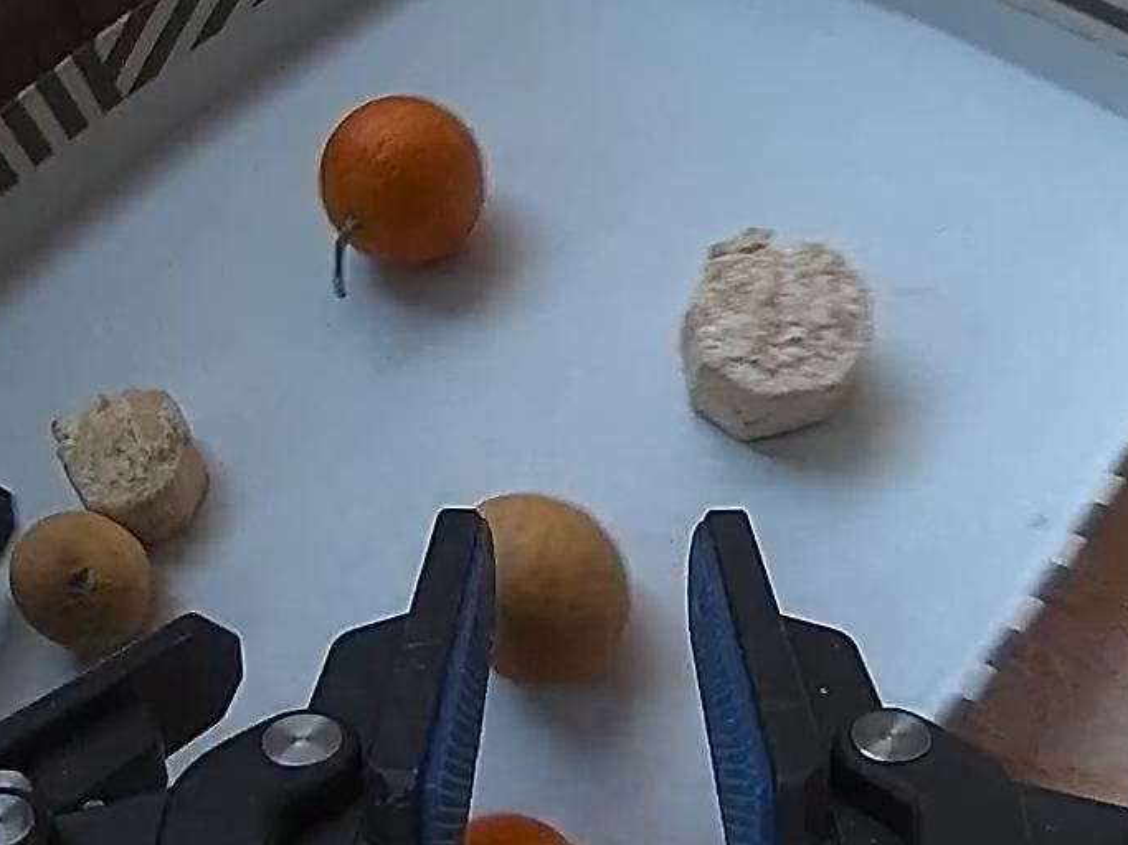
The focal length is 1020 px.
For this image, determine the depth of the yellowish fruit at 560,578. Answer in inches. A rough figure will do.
I'd estimate 5 inches.

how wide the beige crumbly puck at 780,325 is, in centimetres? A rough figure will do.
The beige crumbly puck at 780,325: about 3 centimetres.

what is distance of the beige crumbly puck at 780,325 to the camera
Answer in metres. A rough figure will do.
It's roughly 0.16 metres from the lens.

